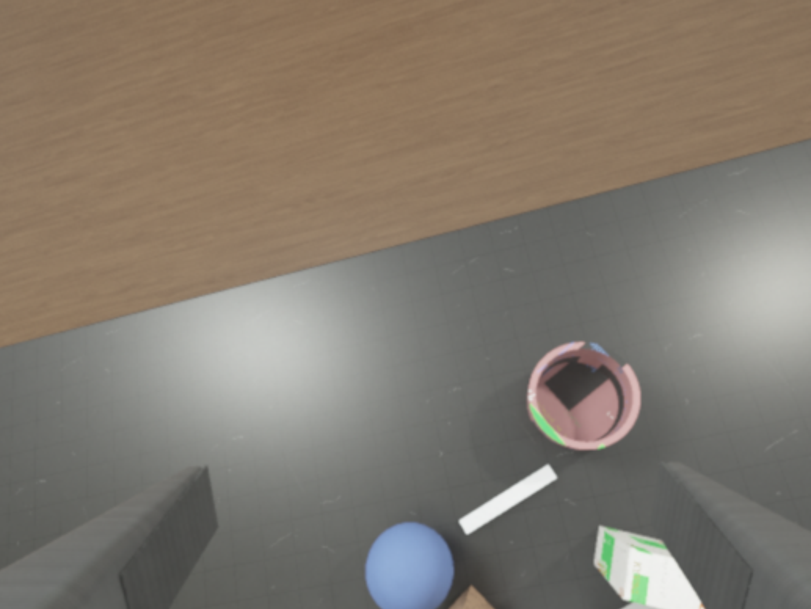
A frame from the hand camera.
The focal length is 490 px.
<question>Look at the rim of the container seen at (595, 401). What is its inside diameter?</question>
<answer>~5.9 cm</answer>
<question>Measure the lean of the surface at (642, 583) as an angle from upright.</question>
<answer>~90°</answer>
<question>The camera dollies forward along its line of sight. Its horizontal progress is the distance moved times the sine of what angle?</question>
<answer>~22°</answer>
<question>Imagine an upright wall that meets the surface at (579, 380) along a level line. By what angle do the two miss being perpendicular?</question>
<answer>~0°</answer>
